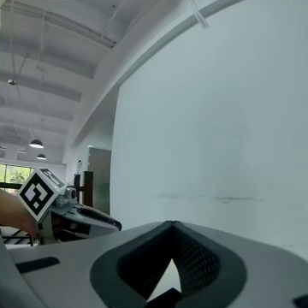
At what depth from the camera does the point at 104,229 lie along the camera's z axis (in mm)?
218

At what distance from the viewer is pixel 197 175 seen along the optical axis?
1.555 ft

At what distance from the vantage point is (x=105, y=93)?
149.4 cm

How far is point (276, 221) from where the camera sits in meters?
0.24

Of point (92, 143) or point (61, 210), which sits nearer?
point (61, 210)

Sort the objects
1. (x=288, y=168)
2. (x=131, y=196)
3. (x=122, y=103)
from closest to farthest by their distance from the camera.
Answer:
(x=288, y=168)
(x=131, y=196)
(x=122, y=103)

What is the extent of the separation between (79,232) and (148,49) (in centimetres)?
118.0

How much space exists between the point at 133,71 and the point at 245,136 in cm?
114.5

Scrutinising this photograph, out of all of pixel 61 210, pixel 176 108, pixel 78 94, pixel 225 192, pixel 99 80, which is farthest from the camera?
pixel 78 94

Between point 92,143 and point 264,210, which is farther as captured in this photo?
point 92,143

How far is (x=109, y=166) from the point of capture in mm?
4644

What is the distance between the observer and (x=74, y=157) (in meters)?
4.33

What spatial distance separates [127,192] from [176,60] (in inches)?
35.12

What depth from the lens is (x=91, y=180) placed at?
2.01 m

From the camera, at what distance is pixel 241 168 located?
0.36 meters

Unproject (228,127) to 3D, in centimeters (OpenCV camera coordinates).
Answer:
(26.0, -9.6, 40.7)

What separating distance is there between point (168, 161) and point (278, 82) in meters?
0.54

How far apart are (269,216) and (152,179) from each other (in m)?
0.53

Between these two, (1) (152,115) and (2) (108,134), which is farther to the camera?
(2) (108,134)

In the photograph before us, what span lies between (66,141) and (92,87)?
3.51 meters

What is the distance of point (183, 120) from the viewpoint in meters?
0.57

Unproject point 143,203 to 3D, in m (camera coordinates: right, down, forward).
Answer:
(-0.059, 0.274, 0.698)

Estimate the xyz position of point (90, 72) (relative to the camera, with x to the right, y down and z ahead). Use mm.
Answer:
(-1601, -2001, 2820)
